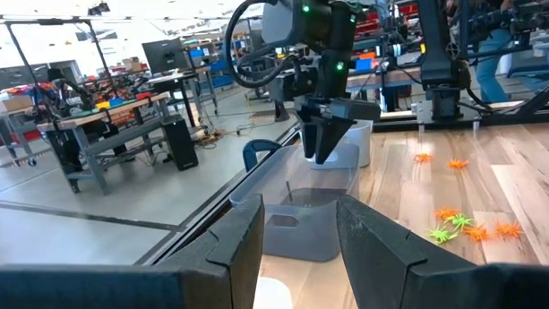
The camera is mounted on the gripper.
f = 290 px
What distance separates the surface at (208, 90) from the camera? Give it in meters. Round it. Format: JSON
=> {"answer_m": 5.6}
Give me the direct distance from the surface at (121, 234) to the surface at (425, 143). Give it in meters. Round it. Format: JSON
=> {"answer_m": 2.4}
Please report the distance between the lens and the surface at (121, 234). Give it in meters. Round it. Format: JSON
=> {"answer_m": 2.3}
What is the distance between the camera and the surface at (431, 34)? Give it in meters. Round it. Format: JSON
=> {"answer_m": 0.6}
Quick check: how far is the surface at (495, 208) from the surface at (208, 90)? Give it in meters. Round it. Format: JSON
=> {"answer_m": 5.7}
